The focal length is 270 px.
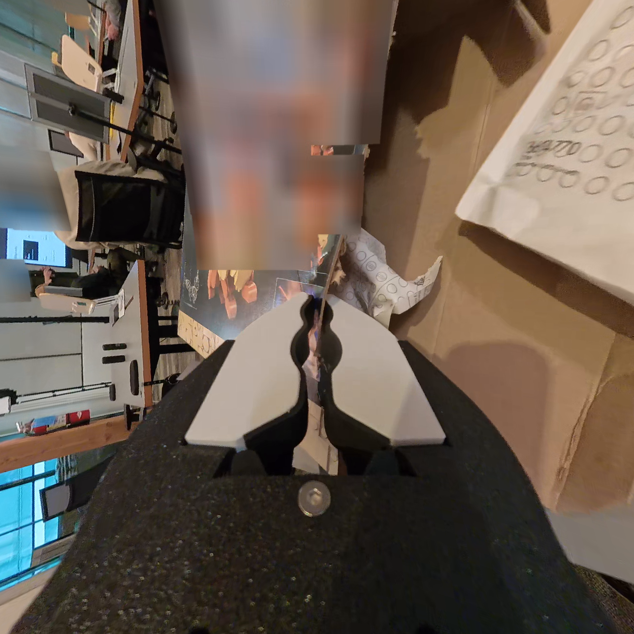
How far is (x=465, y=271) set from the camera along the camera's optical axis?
0.527 ft

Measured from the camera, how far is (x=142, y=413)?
5.358 ft

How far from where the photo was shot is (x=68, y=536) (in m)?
0.99

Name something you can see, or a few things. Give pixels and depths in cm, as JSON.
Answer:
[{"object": "lego box wall", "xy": [240, 291], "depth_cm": 18.5}, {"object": "larger white paper bag", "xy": [566, 154], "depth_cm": 10.4}, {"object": "black chair", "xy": [126, 205], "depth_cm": 170.6}]

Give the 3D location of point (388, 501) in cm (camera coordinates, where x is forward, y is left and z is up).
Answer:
(4.9, -1.3, -3.4)

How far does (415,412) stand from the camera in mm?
70

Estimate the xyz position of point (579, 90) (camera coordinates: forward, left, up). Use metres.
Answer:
(0.104, -0.103, 0.089)

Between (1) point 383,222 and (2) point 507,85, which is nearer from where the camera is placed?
(2) point 507,85

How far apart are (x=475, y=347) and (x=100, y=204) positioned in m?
2.11

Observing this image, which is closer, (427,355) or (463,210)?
(463,210)

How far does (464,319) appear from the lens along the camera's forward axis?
16.2 cm

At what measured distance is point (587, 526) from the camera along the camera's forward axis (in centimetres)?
12.5

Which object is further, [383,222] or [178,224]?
[178,224]

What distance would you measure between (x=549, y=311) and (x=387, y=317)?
0.08 meters

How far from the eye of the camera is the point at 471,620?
37mm

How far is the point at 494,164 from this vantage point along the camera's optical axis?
125mm

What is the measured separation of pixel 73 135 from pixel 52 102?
7.189 feet

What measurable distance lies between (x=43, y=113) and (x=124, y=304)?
40.42 inches
